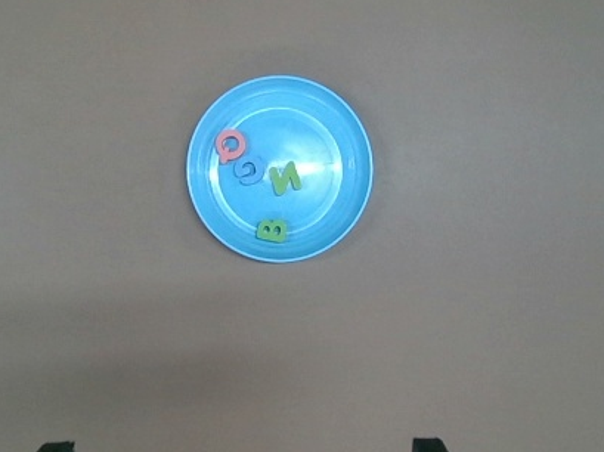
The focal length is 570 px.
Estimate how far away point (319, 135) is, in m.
0.62
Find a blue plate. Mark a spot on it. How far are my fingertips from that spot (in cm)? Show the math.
Where the fingertips would meet: at (243, 449), depth ≈ 16.4 cm
Blue plate: at (279, 161), depth ≈ 62.4 cm
Ahead = object depth − fingertip depth = 62.4 − 16.4 = 46.0 cm
Right of the fingertips ≈ 0.9 cm
Down from the fingertips ≈ -14.7 cm
Total distance = √(ahead² + right² + down²) = √(46.0² + 0.9² + (-14.7)²) = 48.3 cm
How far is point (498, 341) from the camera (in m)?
0.64
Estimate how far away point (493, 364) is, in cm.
63.8
